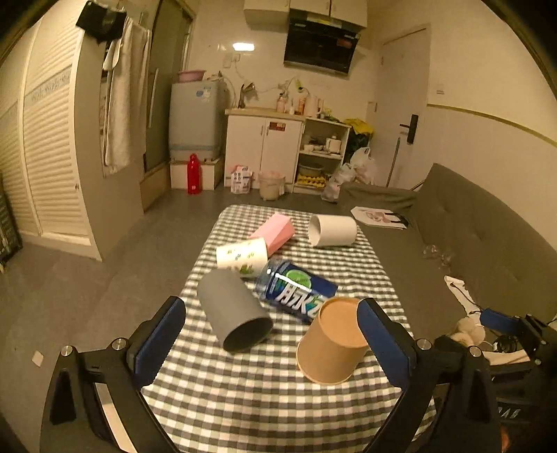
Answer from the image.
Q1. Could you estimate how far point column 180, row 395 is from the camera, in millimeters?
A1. 182 millimetres.

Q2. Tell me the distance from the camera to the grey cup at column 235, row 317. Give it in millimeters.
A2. 223 millimetres.

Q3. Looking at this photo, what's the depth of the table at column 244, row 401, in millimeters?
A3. 191 millimetres.

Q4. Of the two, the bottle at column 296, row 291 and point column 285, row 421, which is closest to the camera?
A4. Point column 285, row 421.

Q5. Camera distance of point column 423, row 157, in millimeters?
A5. 1187 millimetres.

